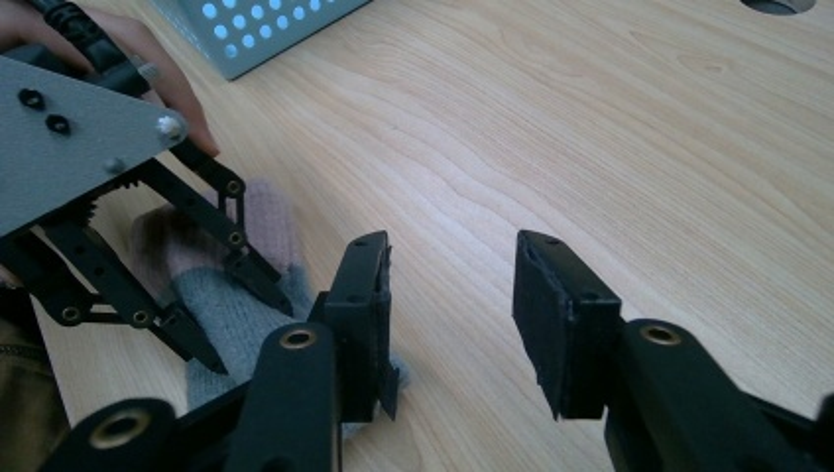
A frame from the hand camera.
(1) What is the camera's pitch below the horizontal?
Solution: 58 deg
